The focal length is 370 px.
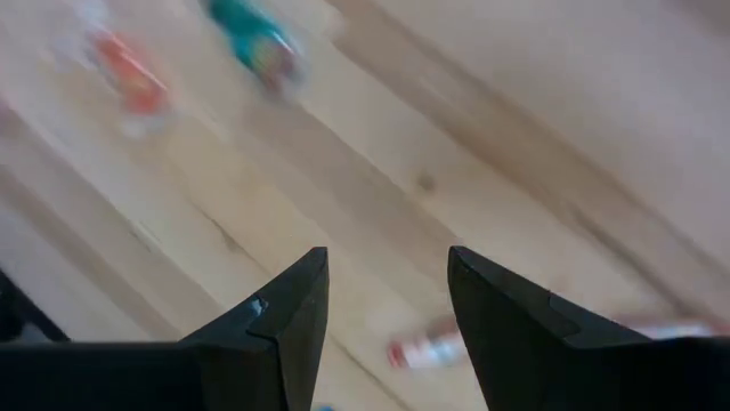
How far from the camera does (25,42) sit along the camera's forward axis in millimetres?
225

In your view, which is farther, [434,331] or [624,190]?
[434,331]

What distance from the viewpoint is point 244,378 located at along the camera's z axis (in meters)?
0.04

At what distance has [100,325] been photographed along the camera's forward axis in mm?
275

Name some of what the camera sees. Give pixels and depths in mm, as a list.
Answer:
- pink stick (428, 349): 186 mm

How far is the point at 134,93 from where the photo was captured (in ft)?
0.68

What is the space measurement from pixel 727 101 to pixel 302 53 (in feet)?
0.53

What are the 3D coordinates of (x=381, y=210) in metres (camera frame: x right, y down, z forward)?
(0.009, 0.004, 0.177)

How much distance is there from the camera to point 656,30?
0.411ft

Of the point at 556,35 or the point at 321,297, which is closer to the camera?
the point at 321,297

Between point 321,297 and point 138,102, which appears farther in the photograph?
point 138,102

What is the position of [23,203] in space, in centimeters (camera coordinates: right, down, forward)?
(-24.8, 0.1, 26.8)

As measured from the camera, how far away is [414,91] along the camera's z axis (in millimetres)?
157

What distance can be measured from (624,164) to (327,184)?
0.12 metres

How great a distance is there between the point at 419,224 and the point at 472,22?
0.09m

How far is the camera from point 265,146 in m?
0.19

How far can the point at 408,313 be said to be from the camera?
0.610ft

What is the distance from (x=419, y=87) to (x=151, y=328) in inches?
9.48
